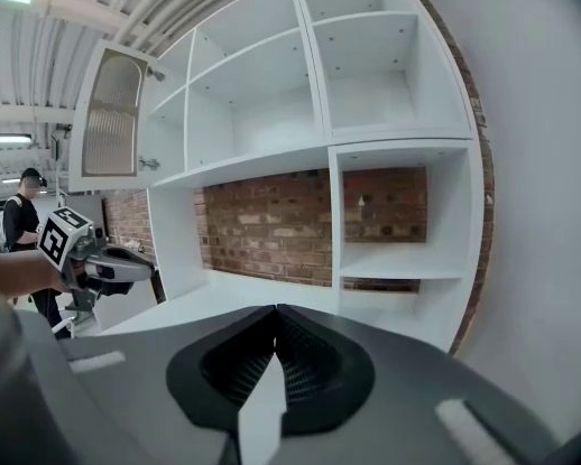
What's the camera depth reading for pixel (x=395, y=85)? Reply in plain English. -> That's 39.1 centimeters.
Tell me how far into the scene pixel (x=356, y=104) sits, measured from the camera. Reply in plain English. -> Its depth is about 45.2 centimeters.
So which is further, pixel (x=337, y=299) or pixel (x=271, y=120)? Reply in plain English. -> The more distant is pixel (x=271, y=120).
Which of pixel (x=143, y=207) and pixel (x=420, y=141) is at the front, depth-wise? Reply in plain English. -> Pixel (x=420, y=141), it seems.
From where this photo was taken, how far away is pixel (x=365, y=231)? Reply in plain English. -> Maybe 59.7 centimeters.
